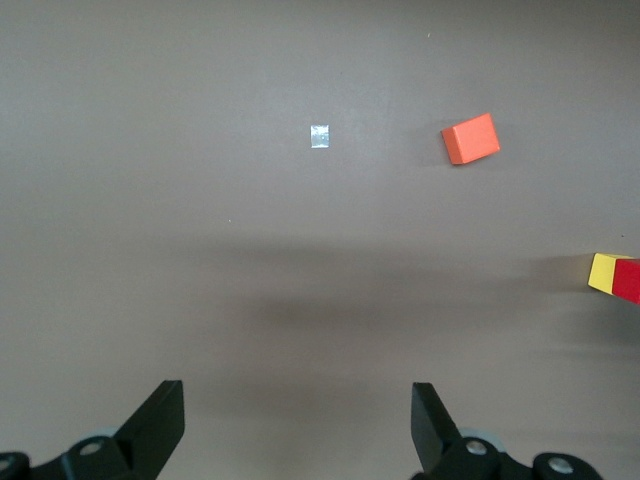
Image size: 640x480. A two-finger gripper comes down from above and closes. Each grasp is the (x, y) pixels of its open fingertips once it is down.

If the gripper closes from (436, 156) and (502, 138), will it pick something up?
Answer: Yes

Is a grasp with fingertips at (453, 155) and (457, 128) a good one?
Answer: No

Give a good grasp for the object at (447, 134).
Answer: [[456, 116], [476, 164]]

